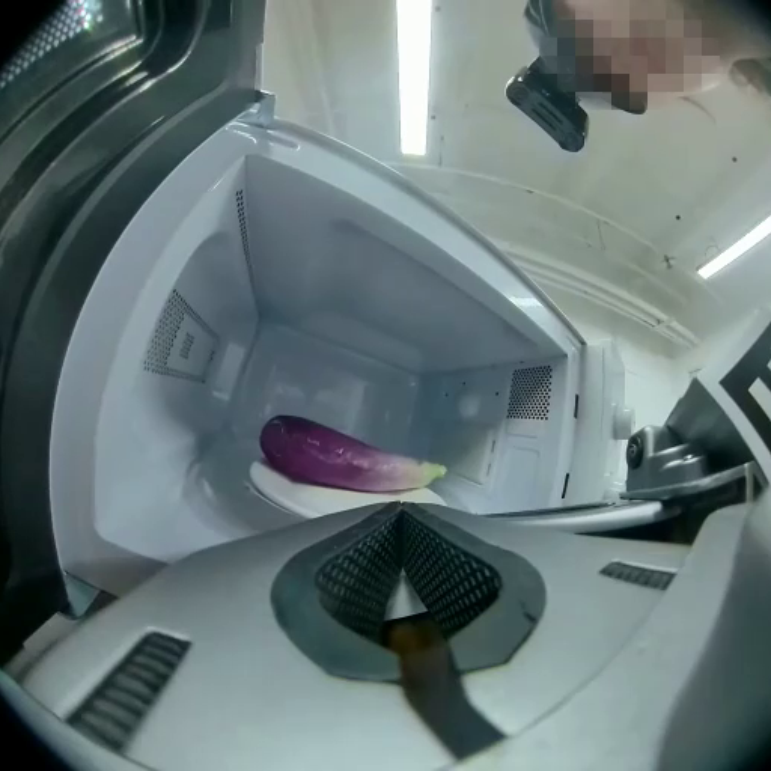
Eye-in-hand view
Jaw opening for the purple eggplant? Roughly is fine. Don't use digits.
four centimetres

